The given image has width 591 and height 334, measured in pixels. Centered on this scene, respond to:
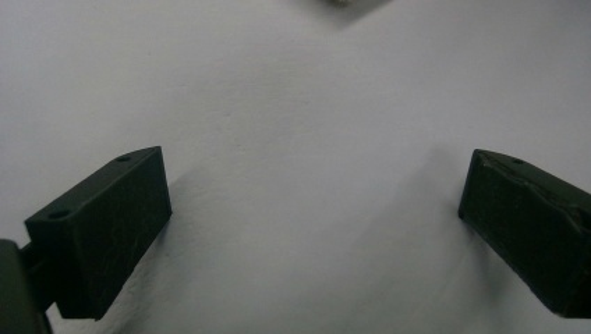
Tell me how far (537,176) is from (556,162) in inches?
2.14

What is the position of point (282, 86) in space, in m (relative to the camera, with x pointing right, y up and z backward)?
(-0.005, 0.031, -0.118)

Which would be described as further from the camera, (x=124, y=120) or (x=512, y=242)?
(x=124, y=120)

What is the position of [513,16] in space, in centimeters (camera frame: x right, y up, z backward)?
(9.8, 6.8, -13.5)

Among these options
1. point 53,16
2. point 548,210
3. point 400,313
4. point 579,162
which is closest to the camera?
point 548,210

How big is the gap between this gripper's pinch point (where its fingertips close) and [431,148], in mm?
44

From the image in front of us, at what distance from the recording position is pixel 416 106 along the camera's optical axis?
4.54 inches

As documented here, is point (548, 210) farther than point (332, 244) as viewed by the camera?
No

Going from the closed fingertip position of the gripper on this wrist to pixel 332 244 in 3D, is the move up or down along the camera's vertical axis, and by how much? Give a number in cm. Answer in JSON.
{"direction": "down", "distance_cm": 2.9}

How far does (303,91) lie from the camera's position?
0.384 feet

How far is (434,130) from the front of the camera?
0.366 ft

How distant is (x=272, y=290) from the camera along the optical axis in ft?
0.29

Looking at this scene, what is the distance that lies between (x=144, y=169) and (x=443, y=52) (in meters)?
0.12

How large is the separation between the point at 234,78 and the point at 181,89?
0.02m

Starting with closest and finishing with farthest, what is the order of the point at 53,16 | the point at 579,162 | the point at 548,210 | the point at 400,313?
the point at 548,210, the point at 400,313, the point at 579,162, the point at 53,16

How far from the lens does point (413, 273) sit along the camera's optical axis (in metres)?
0.09

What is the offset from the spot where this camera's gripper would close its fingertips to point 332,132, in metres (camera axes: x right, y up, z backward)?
(0.009, 0.008, -0.002)

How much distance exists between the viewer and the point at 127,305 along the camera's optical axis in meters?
0.09

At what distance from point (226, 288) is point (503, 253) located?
0.242 ft

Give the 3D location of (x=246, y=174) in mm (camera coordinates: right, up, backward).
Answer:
(-17, -3, -103)

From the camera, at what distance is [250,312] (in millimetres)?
86

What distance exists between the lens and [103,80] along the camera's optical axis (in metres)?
0.12

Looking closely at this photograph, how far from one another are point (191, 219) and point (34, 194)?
5.4 cm

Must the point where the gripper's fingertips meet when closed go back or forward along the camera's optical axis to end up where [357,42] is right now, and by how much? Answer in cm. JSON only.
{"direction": "forward", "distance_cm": 2.0}

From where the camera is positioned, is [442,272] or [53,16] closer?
[442,272]

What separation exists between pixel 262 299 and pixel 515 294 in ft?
0.24

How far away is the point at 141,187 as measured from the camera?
7.4 centimetres
